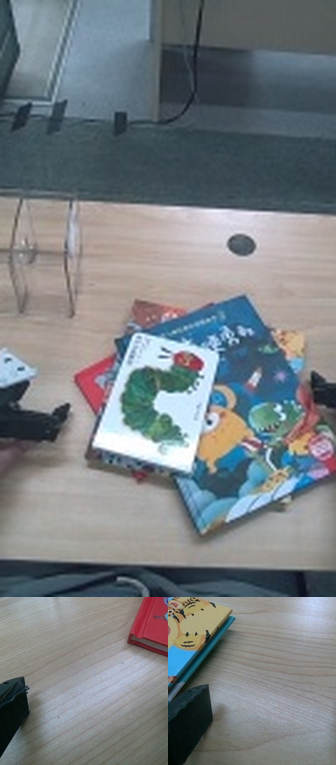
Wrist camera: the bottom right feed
Estimate depth: the tiger-covered book at column 175, row 639.
A. 102.2 cm
B. 48.0 cm
C. 22.5 cm
D. 10.6 cm
D

What distance is the spot at column 198, row 627 from the camera at?
A. 22.9 cm
B. 10.9 cm
C. 48.2 cm
D. 5.2 cm
B

distance from the spot at column 294, row 725 to the tiger-covered book at column 175, row 639?
A. 9.5 cm
B. 4.4 cm
C. 20.5 cm
A

From where this photo was taken, how far away is the spot at column 294, row 725?
A. 9.2 cm
B. 33.6 cm
C. 21.8 cm
D. 14.2 cm
A

how far is it the spot at column 259, row 746 to the spot at column 198, row 627
A. 4.3 cm
B. 8.8 cm
C. 2.1 cm
B

Estimate how far from the lens the spot at column 320, row 733 is.
A. 5.5 cm
B. 8.8 cm
C. 14.1 cm
B

